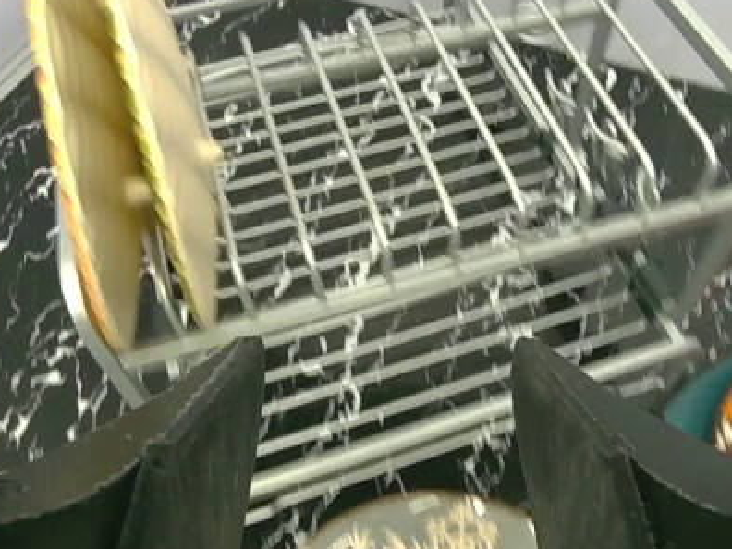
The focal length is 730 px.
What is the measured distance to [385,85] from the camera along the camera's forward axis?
0.666 m

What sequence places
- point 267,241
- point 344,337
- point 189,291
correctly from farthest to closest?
point 267,241
point 344,337
point 189,291

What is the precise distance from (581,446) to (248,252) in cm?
49.5

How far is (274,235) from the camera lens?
0.582 m

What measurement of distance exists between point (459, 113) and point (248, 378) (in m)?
0.547

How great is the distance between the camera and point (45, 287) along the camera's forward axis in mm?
567

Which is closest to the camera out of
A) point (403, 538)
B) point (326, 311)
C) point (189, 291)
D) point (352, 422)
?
point (189, 291)

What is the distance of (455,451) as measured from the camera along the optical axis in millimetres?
475

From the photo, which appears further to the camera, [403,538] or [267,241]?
[267,241]

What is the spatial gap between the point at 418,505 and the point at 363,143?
1.075 ft

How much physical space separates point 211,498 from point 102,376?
44.4cm

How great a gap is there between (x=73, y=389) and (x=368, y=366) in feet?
0.685

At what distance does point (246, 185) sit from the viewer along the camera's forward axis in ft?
2.005

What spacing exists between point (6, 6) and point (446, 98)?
1.583ft

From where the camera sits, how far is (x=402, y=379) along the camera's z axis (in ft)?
1.661

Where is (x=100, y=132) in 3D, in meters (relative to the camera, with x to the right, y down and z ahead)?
(-0.085, -0.046, 0.234)

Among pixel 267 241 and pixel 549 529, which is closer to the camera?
pixel 549 529

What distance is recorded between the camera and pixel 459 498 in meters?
0.415

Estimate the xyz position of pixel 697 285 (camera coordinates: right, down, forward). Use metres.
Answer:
(0.183, 0.006, 0.392)

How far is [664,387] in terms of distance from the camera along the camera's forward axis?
489 mm

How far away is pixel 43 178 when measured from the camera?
632 millimetres

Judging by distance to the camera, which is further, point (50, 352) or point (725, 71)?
point (50, 352)

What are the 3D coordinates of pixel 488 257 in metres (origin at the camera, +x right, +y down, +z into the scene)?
(0.053, -0.007, 0.313)
